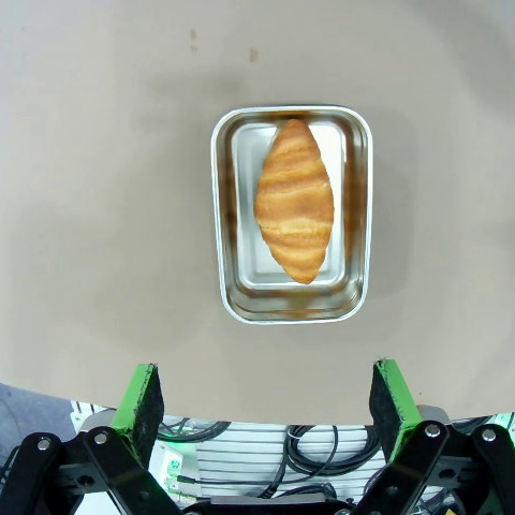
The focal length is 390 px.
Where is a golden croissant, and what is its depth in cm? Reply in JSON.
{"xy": [294, 206], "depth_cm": 31.2}
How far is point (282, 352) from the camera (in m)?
0.417
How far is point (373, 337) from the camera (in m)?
0.407
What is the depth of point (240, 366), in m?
0.425
